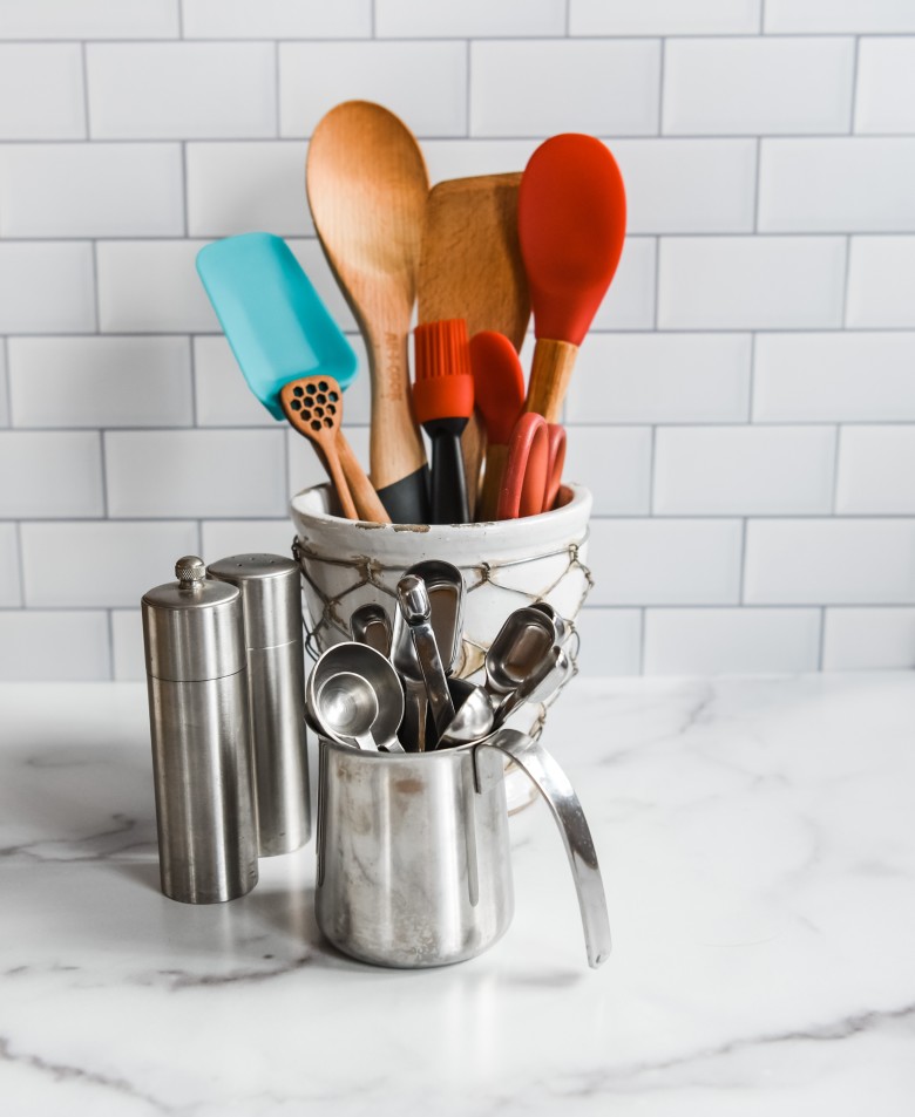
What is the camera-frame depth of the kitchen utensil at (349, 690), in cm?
64.4
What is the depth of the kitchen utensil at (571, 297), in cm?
82.5
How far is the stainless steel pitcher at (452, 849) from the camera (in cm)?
60.8
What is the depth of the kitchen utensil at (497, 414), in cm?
83.6
